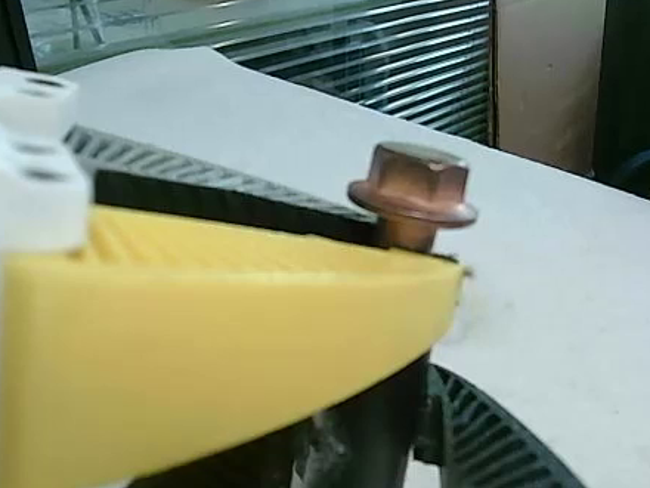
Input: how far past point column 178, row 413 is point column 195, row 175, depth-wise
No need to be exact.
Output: 37 millimeters
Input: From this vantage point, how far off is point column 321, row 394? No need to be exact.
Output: 78 millimeters
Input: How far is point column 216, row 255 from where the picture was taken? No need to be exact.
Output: 73 millimeters
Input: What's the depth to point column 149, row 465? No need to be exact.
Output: 67 millimeters
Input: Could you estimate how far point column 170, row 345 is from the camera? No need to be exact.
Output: 66 millimeters
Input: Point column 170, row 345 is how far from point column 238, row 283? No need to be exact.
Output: 9 millimeters
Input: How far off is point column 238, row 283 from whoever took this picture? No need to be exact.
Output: 69 millimeters
